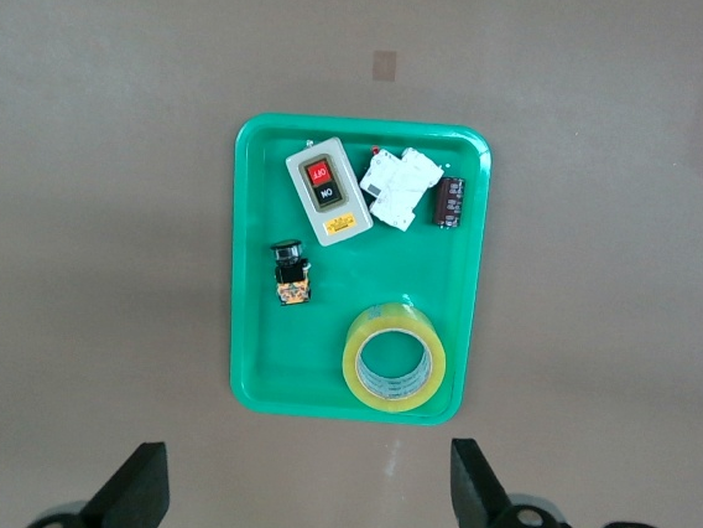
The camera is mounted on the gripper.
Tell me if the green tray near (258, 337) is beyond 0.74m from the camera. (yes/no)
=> no
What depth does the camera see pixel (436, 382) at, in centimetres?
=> about 51.5cm
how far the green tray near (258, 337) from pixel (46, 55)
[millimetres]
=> about 381mm
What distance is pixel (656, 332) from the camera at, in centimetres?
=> about 55.0cm
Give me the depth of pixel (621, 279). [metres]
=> about 0.539m
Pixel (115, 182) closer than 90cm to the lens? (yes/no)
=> yes
